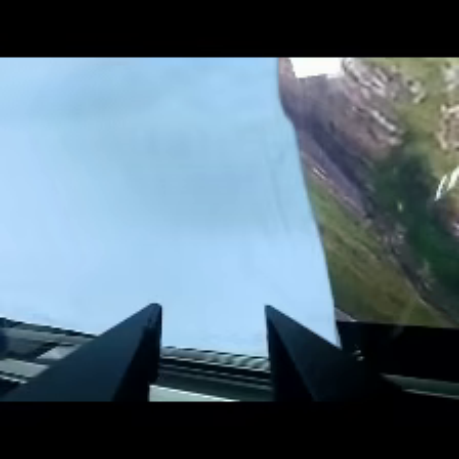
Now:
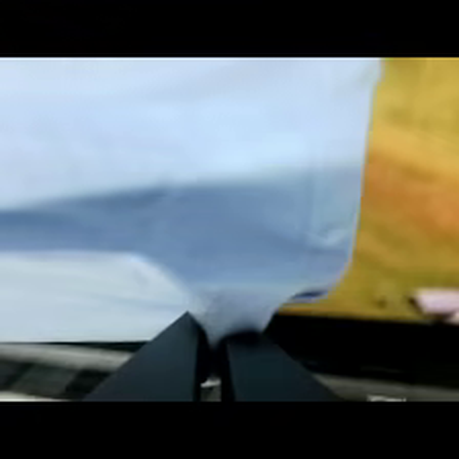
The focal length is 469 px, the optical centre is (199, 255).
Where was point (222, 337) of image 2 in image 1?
on the gripper
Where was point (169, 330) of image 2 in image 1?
on the gripper
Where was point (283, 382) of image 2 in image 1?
on the gripper
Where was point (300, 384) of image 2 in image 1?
on the gripper
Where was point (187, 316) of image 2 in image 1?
on the gripper
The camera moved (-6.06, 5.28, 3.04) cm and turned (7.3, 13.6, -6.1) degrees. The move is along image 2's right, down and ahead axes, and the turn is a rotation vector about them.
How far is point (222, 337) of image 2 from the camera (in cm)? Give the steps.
Match in image 1: it moves with the camera, so can't triangulate
Depth ≈ 14.0 cm
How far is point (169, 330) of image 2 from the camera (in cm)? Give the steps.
Match in image 1: it moves with the camera, so can't triangulate
Depth ≈ 13.7 cm
